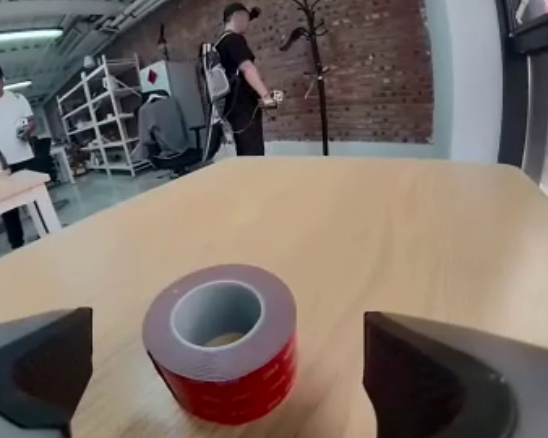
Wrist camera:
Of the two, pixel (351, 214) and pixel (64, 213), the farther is pixel (64, 213).
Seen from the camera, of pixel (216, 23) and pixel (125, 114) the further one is pixel (125, 114).
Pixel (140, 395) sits 0.11 metres from the camera.
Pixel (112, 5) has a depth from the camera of 2.39 metres.
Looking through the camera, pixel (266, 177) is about 0.42 metres away.
